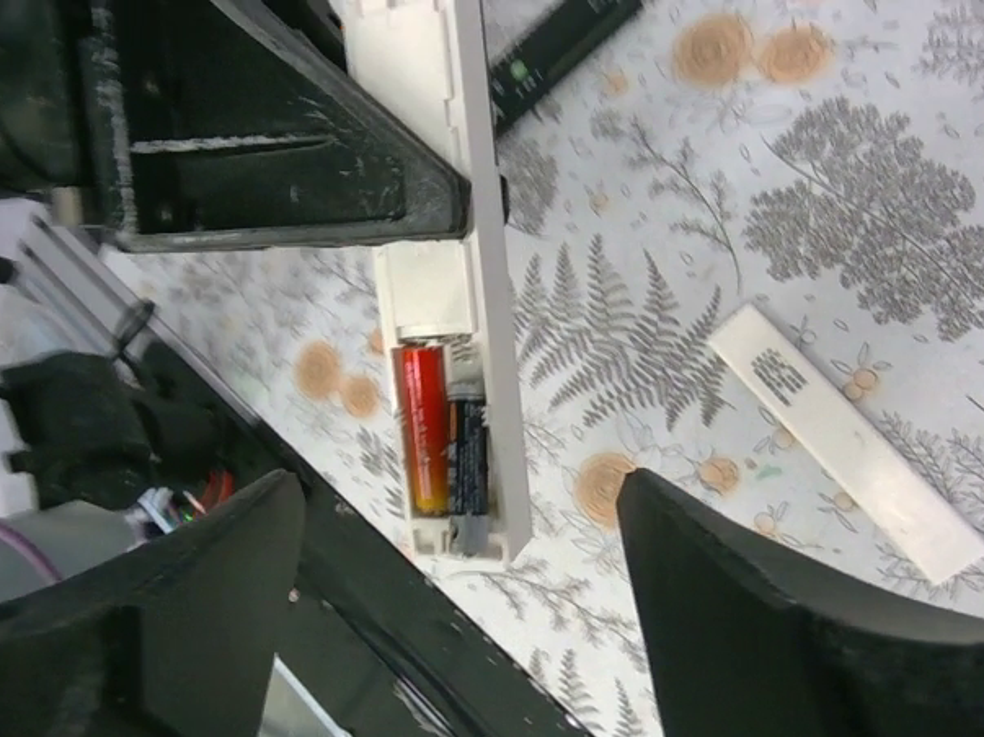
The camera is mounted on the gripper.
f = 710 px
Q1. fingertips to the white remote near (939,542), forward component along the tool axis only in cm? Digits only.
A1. 6.8

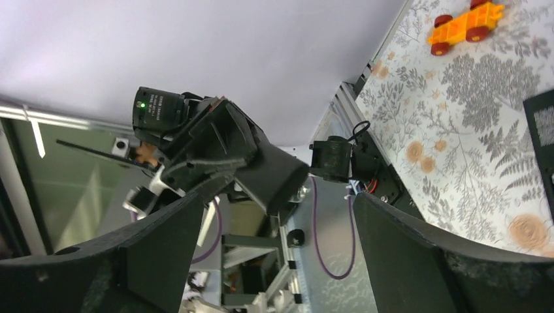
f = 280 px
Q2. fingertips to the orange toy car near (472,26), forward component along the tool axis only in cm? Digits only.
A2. 33.8

